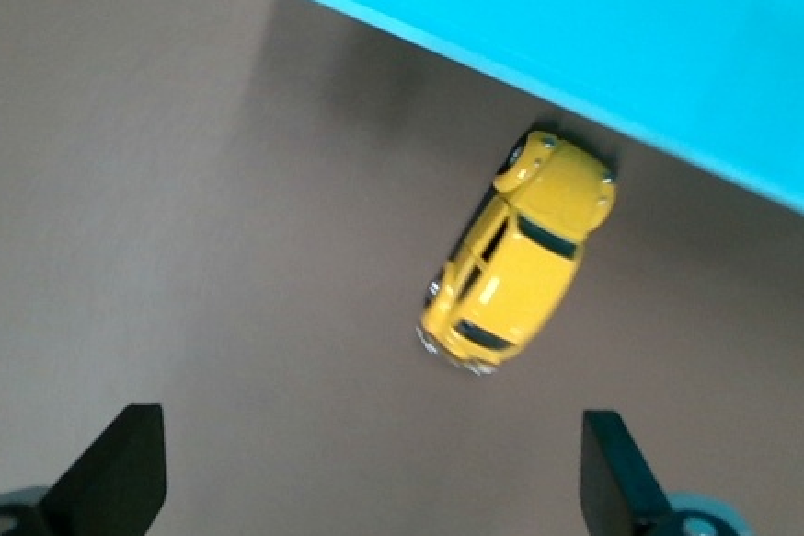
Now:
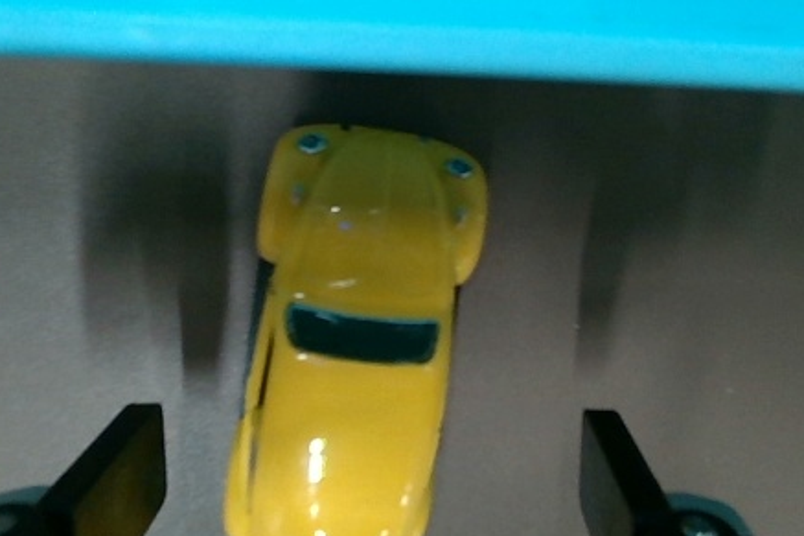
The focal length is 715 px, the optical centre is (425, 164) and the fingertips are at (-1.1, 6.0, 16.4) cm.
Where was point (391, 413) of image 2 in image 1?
[548, 275]
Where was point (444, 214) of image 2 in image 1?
[594, 197]
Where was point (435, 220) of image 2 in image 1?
[590, 198]
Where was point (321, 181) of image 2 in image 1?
[549, 163]
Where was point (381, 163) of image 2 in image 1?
[574, 163]
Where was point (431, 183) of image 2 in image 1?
[592, 181]
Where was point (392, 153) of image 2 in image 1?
[579, 160]
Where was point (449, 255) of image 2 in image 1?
[590, 216]
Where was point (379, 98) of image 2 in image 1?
[577, 127]
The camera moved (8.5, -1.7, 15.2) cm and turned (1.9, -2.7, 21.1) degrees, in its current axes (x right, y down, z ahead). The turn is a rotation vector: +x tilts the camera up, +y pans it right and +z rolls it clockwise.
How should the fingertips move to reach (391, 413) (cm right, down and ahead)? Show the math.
Same point in image 1: (548, 275)
Lens distortion: small
Corrected for the turn = (548, 275) rotated by (-1.9, 2.7, -21.1) degrees = (620, 241)
Parallax in x = 620 - 391 = 229 px
Pixels from centre = 620 - 425 = 195 px
Depth = (focal length · move right - pixels from centre · move ahead) / parallax = (715 · 8.5 - 195 · 15.2) / 229 = (6077.5 - 2964) / 229 = 3113.5 / 229 = 13.6 cm
Right of the camera = (x - centre x) · depth / focal length = (391 - 425) · 13.6 / 715 = -0.6 cm
Down from the camera = (y - centre y) · depth / focal length = (413 - 164) · 13.6 / 715 = 4.7 cm
From the fingertips = (right, down, depth) - fingertips = (-0.6, 4.7, 13.6) - (-1.1, 6.0, 16.4) = (0.5, -1.3, -2.8) cm
Between the fingers? maybe
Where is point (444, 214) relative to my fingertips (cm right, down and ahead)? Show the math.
Same point in image 1: (594, 197)
Lens distortion: small
Corrected for the turn = (594, 197) rotated by (-1.9, 2.7, -21.1) degrees = (634, 151)
Parallax in x = 634 - 444 = 190 px
Pixels from centre = 634 - 425 = 209 px
Depth = (focal length · move right - pixels from centre · move ahead) / parallax = (715 · 8.5 - 209 · 15.2) / 190 = (6077.5 - 3176.8) / 190 = 2900.7 / 190 = 15.3 cm
Right of the camera = (x - centre x) · depth / focal length = (444 - 425) · 15.3 / 715 = 0.4 cm
Down from the camera = (y - centre y) · depth / focal length = (214 - 164) · 15.3 / 715 = 1.1 cm
From the fingertips = (right, down, depth) - fingertips = (0.4, 1.1, 15.3) - (-1.1, 6.0, 16.4) = (1.5, -4.9, -1.1) cm
Between the fingers? no
